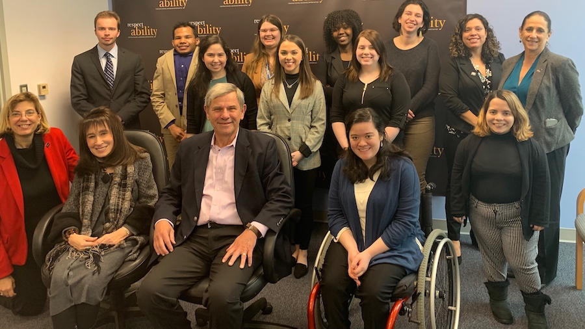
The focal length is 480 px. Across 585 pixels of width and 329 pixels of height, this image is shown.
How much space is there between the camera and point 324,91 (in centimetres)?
318

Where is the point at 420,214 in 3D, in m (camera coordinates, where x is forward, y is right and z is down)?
(3.10, 0.82, 0.32)

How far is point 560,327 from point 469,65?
1.62 m

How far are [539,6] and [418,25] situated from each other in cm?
100

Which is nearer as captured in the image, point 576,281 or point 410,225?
point 410,225

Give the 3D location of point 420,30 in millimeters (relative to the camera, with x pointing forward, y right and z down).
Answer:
(3213, 854, -893)

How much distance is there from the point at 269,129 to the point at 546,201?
1617mm

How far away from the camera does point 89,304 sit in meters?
2.15

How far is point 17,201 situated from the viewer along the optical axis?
2605mm

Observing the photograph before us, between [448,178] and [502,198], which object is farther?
[448,178]

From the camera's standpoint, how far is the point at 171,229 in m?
2.26

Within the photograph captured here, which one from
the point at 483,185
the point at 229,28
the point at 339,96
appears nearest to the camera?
the point at 483,185

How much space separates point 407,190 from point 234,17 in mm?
2532

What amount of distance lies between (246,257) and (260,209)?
0.27 meters

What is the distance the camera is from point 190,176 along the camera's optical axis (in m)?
2.33

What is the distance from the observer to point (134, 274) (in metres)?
2.22

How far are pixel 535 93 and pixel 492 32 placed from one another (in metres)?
0.56

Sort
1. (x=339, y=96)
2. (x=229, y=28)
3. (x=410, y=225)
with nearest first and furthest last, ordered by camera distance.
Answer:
(x=410, y=225) < (x=339, y=96) < (x=229, y=28)

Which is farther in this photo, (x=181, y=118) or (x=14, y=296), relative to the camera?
(x=181, y=118)

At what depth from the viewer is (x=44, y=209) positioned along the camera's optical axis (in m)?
2.71

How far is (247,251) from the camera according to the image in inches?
83.4

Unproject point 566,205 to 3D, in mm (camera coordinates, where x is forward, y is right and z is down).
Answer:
(3627, 2058, 310)

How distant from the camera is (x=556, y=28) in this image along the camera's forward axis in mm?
3402
